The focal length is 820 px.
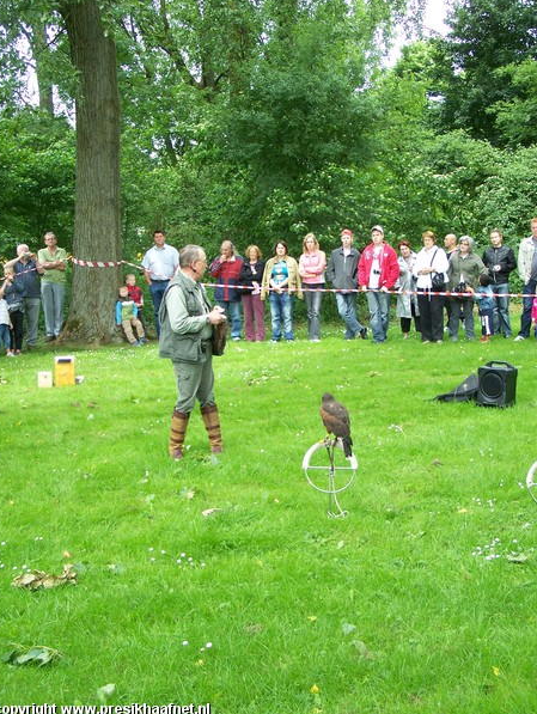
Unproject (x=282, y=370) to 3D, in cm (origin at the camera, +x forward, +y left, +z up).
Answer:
(1217, -21, -19)

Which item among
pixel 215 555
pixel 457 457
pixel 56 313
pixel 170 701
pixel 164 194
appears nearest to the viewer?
pixel 170 701

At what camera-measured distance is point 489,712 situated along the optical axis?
12.3 feet

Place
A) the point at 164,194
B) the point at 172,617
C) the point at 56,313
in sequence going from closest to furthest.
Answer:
the point at 172,617
the point at 56,313
the point at 164,194

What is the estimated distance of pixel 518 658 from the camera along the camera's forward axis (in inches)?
163

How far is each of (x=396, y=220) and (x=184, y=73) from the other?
11.4 metres

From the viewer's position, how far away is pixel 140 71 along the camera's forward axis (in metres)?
22.9

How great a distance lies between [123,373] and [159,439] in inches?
171

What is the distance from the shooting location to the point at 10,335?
16.7 metres

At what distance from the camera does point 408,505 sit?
6389 mm

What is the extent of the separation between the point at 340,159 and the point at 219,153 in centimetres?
315

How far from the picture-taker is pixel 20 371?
13.6m

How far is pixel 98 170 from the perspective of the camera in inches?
680

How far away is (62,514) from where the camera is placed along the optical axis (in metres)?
6.47

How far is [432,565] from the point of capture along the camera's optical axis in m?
5.28

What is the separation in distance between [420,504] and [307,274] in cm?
982

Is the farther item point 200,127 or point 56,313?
point 200,127

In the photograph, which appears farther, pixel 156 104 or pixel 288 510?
pixel 156 104

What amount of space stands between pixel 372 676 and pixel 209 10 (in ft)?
73.0

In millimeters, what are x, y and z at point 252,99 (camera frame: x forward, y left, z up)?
(20612, 391, 6465)

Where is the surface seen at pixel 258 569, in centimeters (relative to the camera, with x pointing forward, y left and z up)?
(531, 6, -137)

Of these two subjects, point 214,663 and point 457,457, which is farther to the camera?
point 457,457

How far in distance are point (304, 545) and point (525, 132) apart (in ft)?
80.9
